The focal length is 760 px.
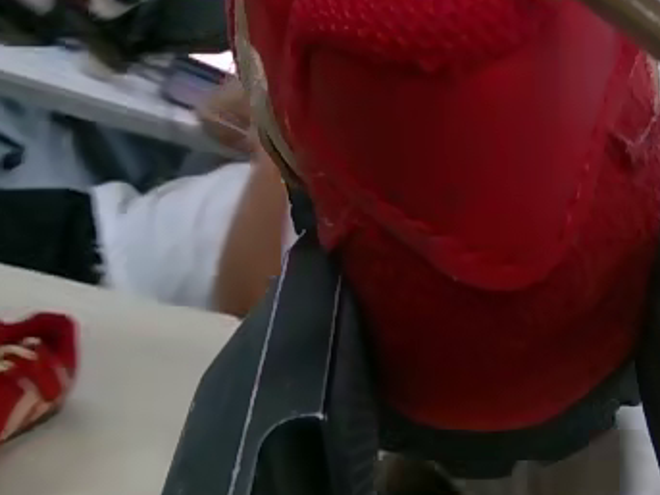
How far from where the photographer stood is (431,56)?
0.059 m

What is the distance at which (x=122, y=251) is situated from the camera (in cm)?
110.6

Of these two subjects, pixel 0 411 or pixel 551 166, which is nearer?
pixel 551 166

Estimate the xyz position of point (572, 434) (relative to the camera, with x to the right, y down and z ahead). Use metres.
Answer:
(0.028, 0.021, 0.084)

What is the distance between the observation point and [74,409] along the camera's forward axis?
57.4cm

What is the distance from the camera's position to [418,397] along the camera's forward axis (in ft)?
0.269

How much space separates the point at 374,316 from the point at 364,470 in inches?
0.61

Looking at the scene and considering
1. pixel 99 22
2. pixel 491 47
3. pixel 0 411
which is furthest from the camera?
pixel 0 411

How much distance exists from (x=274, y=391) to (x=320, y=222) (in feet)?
0.068

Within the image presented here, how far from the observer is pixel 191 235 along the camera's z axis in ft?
3.517

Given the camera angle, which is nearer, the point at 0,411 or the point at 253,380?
the point at 253,380

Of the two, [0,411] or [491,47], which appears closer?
[491,47]

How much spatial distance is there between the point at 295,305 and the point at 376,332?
0.010m

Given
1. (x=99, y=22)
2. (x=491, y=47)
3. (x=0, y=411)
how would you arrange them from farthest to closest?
(x=0, y=411) → (x=99, y=22) → (x=491, y=47)

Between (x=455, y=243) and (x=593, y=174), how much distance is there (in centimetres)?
1.5

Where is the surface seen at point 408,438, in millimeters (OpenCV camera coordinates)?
(9, 22, 86)

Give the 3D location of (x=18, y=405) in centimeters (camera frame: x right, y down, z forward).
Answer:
(-19.3, 9.8, 50.0)

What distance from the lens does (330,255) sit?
81 mm

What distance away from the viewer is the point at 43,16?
0.289 meters

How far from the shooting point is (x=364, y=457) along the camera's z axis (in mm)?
72

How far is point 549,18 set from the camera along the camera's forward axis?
60 millimetres

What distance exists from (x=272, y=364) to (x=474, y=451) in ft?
0.095

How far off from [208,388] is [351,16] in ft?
0.115
